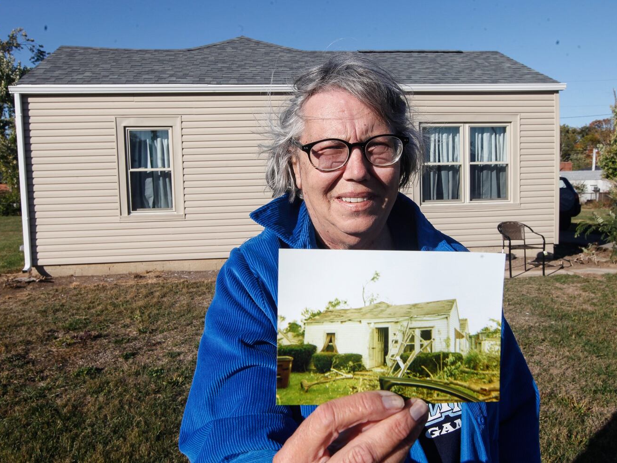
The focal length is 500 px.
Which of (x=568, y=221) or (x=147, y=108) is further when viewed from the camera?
(x=568, y=221)

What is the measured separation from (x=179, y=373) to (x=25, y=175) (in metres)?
6.08

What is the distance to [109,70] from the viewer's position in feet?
31.3

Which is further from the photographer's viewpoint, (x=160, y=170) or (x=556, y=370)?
(x=160, y=170)

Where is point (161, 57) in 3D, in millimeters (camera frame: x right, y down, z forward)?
(-3037, -3594, 10410)

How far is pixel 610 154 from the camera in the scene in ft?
75.5

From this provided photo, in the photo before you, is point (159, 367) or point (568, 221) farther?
point (568, 221)

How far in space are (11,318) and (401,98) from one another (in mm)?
6414

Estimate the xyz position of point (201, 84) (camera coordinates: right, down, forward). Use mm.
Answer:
(-1912, -2616, 8965)

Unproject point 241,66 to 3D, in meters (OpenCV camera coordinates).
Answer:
(-1.36, -3.32, 10.16)

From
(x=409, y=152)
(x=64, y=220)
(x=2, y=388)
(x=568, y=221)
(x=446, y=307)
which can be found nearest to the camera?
(x=446, y=307)

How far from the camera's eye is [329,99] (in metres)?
1.49

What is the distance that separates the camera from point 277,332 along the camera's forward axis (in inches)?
41.1

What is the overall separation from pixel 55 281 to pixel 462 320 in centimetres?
892

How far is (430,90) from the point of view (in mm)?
9448

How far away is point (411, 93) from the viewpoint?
1.79m

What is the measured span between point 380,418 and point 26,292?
831cm

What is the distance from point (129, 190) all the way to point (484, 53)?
28.2 ft

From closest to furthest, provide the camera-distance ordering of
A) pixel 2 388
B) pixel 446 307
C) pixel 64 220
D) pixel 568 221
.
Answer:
pixel 446 307 < pixel 2 388 < pixel 64 220 < pixel 568 221

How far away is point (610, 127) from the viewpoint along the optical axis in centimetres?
6286

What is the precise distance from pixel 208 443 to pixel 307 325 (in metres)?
0.35

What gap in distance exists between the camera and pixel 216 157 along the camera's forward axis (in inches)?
361

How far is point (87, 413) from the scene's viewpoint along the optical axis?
385 cm
